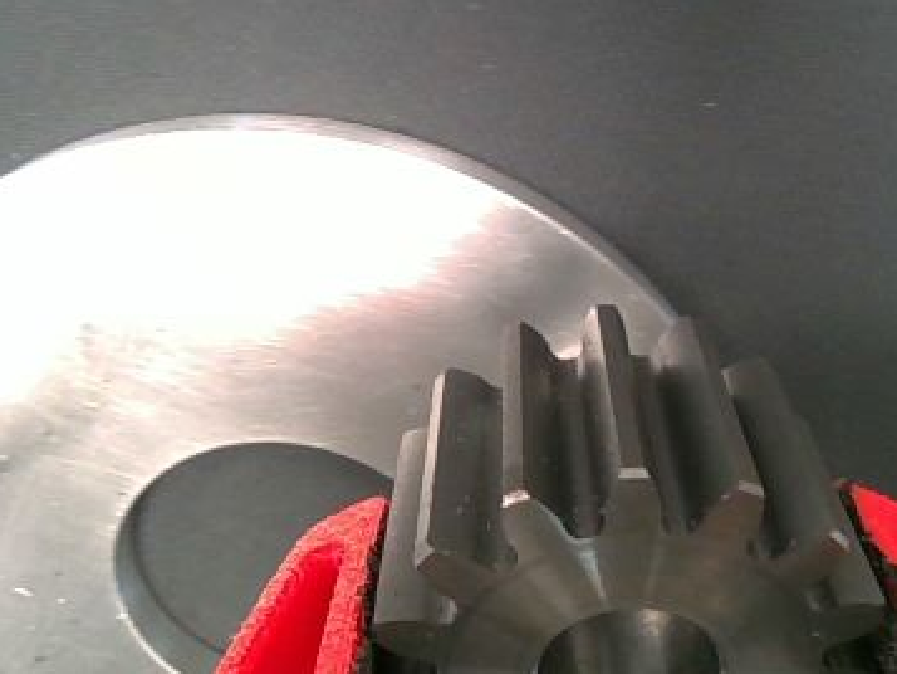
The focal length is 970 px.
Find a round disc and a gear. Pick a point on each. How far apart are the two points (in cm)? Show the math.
Round disc: pixel (169, 292), depth ~ 12.1 cm
Gear: pixel (626, 587), depth ~ 7.6 cm
Gap in the image plane ~ 5.7 cm
Depth gap = 12.1 - 7.6 = 4.5 cm
Total distance = sqrt(gap in the image plane**2 + depth gap**2) = sqrt(5.7**2 + 4.5**2) = 7.3 cm
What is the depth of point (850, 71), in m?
0.116
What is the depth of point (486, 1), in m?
0.113
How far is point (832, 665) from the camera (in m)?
0.080
